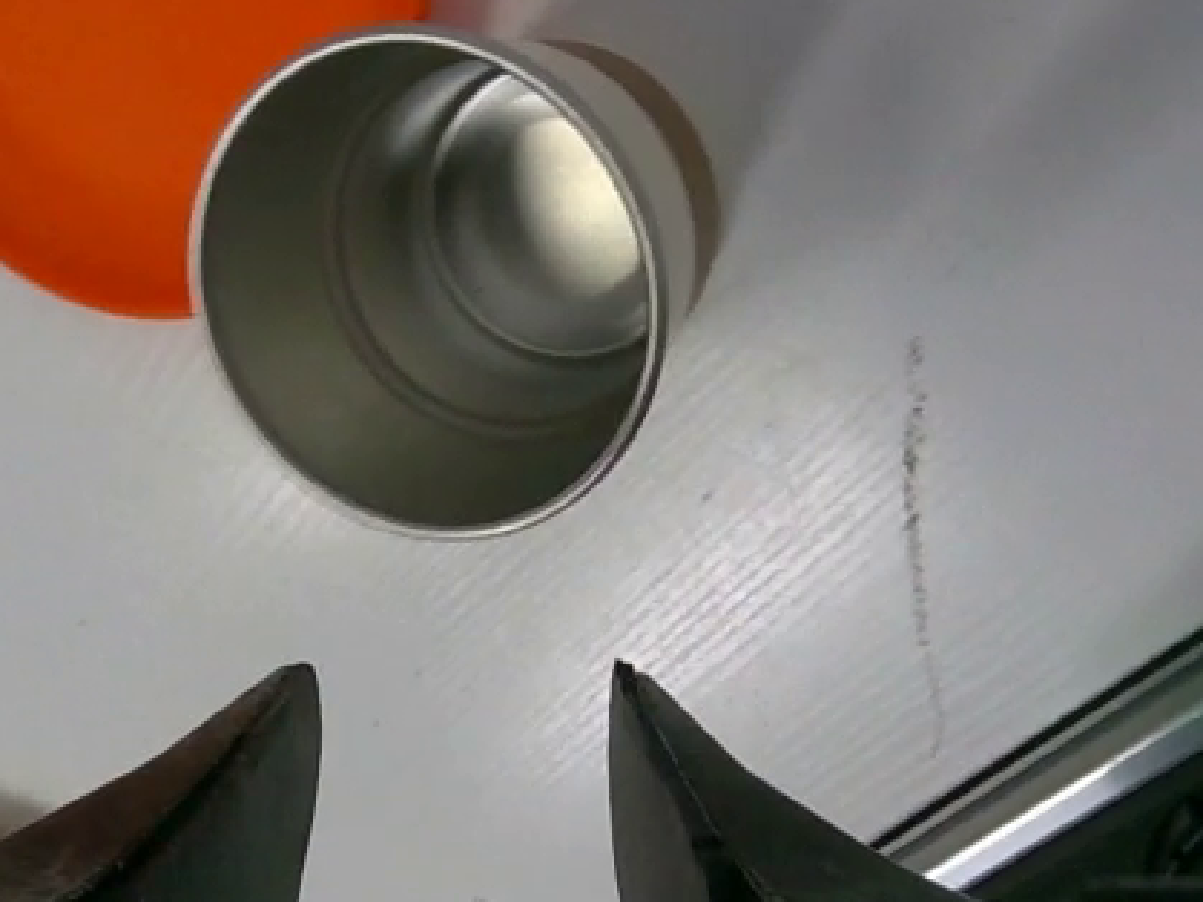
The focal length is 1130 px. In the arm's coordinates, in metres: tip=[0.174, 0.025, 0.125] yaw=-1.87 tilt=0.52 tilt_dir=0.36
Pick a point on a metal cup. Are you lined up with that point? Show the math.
Metal cup: at (437, 277)
Where the gripper would land: (659, 409)
Offset right in the image ≈ -0.051 m
Offset up in the image ≈ 0.026 m
Image right, in the arm's axes = (cos(yaw), sin(yaw)) = (cos(-1.87), sin(-1.87)) = (-0.295, -0.956)
Image up, in the arm's axes = (-sin(yaw), cos(yaw)) = (0.956, -0.295)
Move = offset right × image right + offset up × image up = -0.051 × (-0.295, -0.956) + 0.026 × (0.956, -0.295) = (0.040, 0.041) m
New position = tip + move = (0.174, 0.025) + (0.040, 0.041) = (0.214, 0.066) m
Distance to move = √(0.040² + 0.041²) = 0.057 m
Lined up (within 0.02 m)? 0.057 ≥ 0.02, so no
